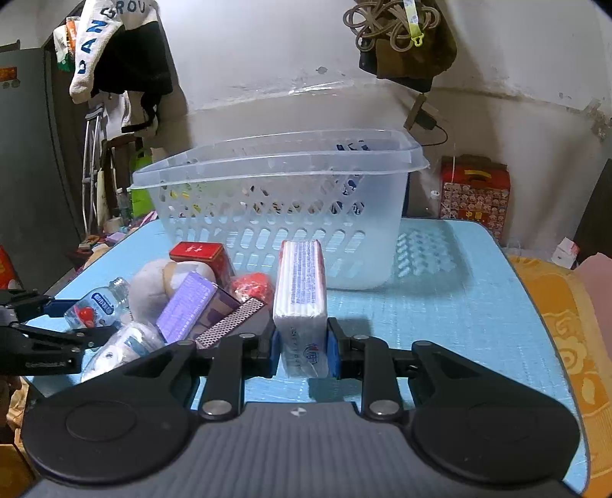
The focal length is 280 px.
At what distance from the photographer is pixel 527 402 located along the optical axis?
45mm

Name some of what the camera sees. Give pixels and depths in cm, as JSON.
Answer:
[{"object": "matchbox", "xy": [230, 322], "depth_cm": 17.8}, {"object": "red carton", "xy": [474, 192], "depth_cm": 83.2}, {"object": "translucent plastic basket", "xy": [283, 215], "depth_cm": 22.8}, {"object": "white tissue pack", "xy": [302, 291], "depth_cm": 12.5}]

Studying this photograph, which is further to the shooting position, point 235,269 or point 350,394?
point 235,269

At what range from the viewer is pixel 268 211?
0.754 ft

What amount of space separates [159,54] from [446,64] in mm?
1115

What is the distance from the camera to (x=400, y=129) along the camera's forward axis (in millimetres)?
864

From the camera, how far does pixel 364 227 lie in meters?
0.220

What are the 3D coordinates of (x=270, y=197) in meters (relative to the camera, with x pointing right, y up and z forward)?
(-0.026, 0.046, 0.220)

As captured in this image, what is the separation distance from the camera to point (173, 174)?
0.221 metres

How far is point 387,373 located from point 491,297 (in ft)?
0.709

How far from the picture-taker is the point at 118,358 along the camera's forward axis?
148 mm

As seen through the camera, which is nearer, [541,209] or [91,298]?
[91,298]

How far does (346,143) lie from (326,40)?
757mm

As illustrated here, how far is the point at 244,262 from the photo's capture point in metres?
0.273

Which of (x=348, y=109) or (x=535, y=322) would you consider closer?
(x=535, y=322)

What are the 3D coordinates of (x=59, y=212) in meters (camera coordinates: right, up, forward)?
(-2.031, 0.369, 1.709)

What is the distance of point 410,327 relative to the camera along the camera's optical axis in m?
0.210

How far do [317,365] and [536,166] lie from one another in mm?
1095
